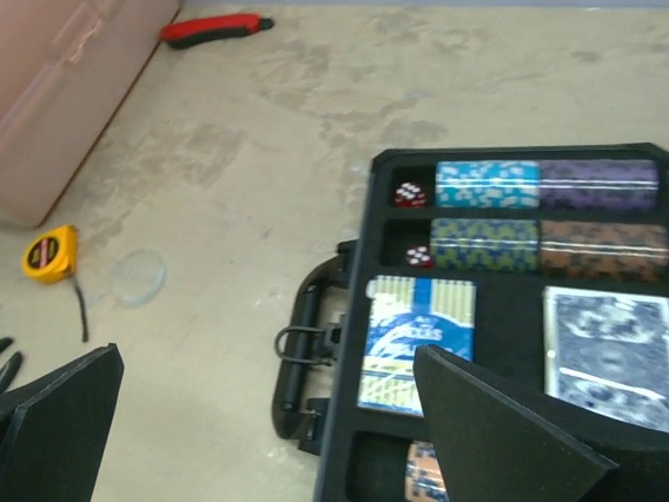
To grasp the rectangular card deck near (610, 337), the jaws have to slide right.
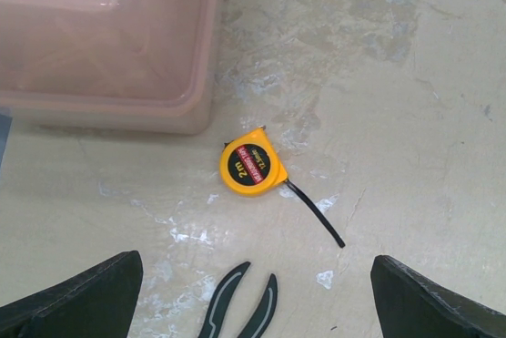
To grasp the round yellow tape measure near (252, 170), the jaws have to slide left.
